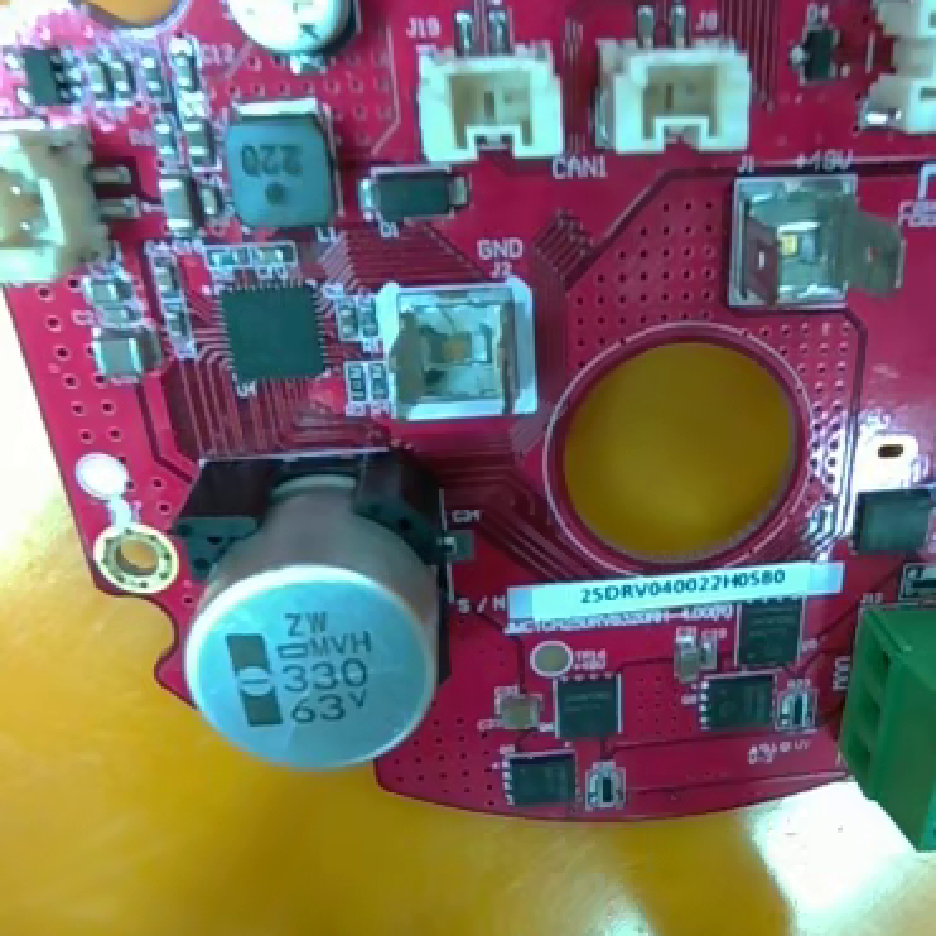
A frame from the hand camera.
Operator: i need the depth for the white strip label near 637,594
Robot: Maybe 8.2 centimetres.
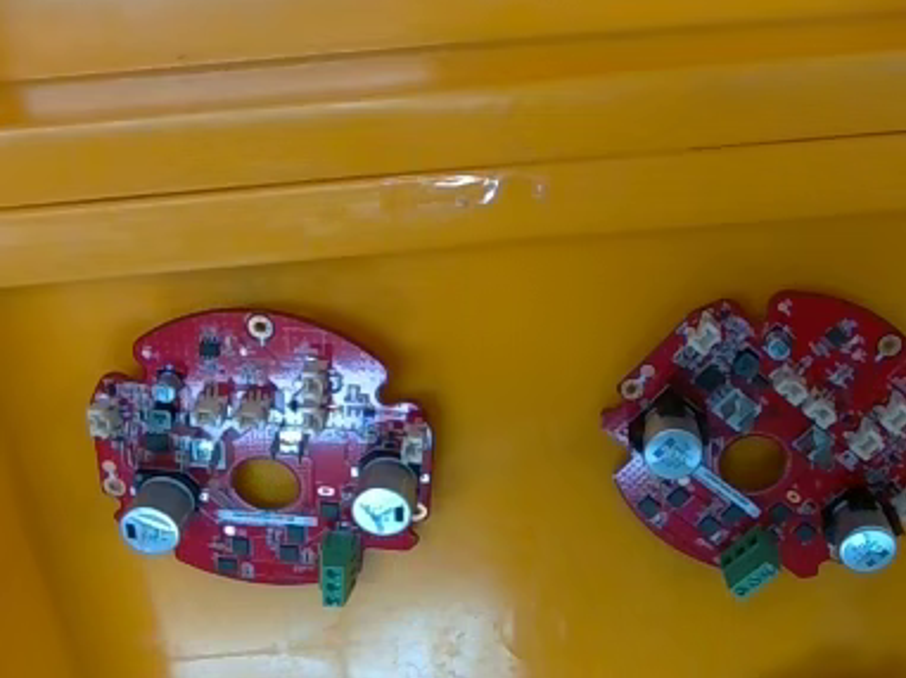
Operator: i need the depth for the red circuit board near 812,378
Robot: Maybe 25.0 centimetres.
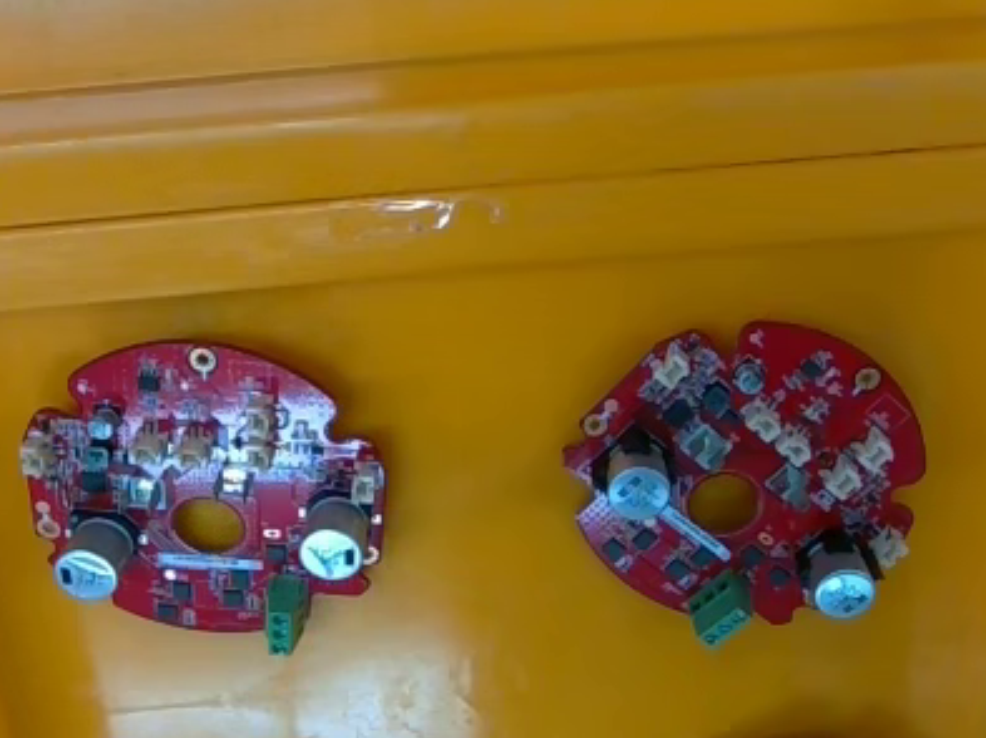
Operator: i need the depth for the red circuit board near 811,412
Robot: Maybe 25.1 centimetres.
